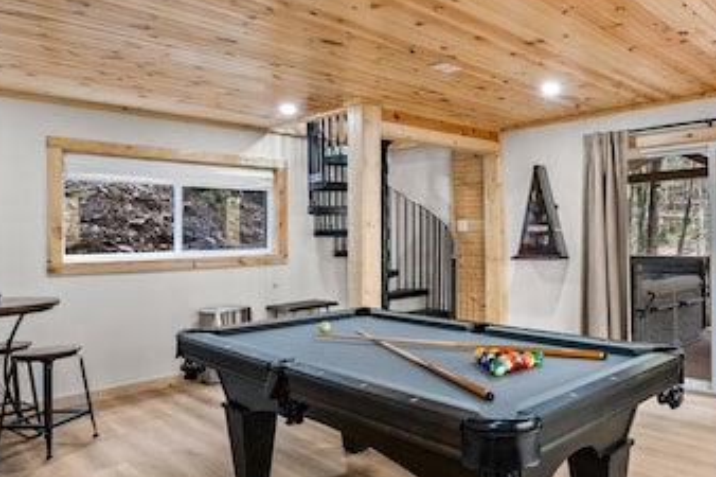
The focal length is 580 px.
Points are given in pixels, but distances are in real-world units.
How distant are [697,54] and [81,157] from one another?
15.6ft

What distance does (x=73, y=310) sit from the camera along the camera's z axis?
517 centimetres

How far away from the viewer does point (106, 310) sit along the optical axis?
530cm

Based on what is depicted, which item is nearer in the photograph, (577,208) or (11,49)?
(11,49)

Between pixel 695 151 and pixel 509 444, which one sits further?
pixel 695 151

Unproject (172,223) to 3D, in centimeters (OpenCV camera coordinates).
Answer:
(-162, -13, 581)

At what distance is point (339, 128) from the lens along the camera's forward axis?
6.12 m

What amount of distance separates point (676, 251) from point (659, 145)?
3.12ft

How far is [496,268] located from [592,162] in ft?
4.91

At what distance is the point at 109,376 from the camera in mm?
5299

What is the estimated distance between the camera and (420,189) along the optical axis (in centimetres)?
712

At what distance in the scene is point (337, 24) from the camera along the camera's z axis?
317 cm

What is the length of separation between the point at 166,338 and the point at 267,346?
2823mm

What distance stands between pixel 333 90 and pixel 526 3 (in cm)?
207

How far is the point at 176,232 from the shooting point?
230 inches

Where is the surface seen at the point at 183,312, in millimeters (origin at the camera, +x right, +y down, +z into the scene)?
(-1497, 677, 5654)

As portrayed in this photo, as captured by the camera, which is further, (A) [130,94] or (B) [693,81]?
(A) [130,94]

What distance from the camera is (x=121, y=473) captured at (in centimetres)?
359

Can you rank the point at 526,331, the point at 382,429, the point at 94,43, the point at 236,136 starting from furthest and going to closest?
1. the point at 236,136
2. the point at 94,43
3. the point at 526,331
4. the point at 382,429

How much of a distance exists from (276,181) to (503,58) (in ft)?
10.6

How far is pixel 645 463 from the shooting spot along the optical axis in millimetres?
3071

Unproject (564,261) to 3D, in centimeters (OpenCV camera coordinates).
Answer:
(199, 22, 524)

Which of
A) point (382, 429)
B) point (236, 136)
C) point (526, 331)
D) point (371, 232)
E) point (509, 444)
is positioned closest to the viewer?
point (509, 444)
